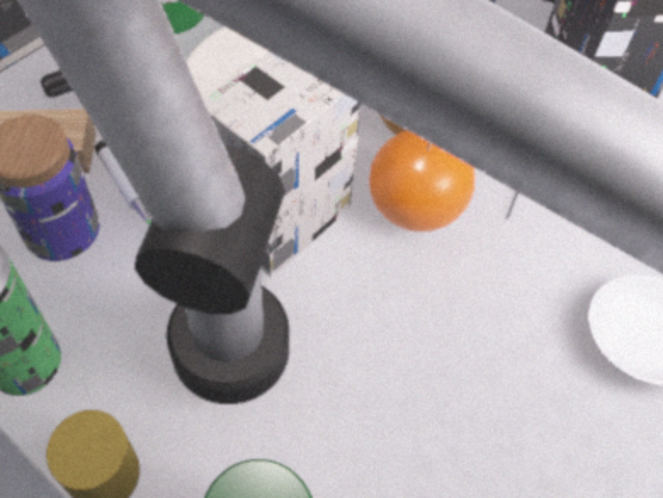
How much distance separates the camera from the bowl at pixel [653, 330]? No need to be exact. Don't use digits. Answer: Five hundred eighty-seven millimetres.
Note to self: check how much farther the surface at [101, 56] is from the camera than the surface at [447, 5]. No need to be exact. Don't use digits. Answer: Forty-nine millimetres.
Is the distance from the camera to the surface at [63, 203] greater than the distance to the surface at [72, 39]? Answer: Yes.
How much farther into the scene does the marker at pixel [121, 181] lie than the surface at [255, 237]? No need to be exact. Don't use digits. Answer: Two hundred fifteen millimetres.
What's the z-distance of the surface at [391, 96] from the camera? No need to be exact. Don't use digits. Answer: Two hundred fifty-four millimetres.
Say the depth of the surface at [459, 70]. No need to be exact. Don't use digits. Answer: Two hundred forty-seven millimetres.
How far is the marker at pixel [121, 181] from the surface at [63, 203]? No need to be exact. Don't use digits. Answer: Ninety millimetres.
Using depth, how far is the surface at [447, 5] from the bowl at pixel [653, 330]? No need to be exact. Don't use digits. Answer: Four hundred fourteen millimetres.
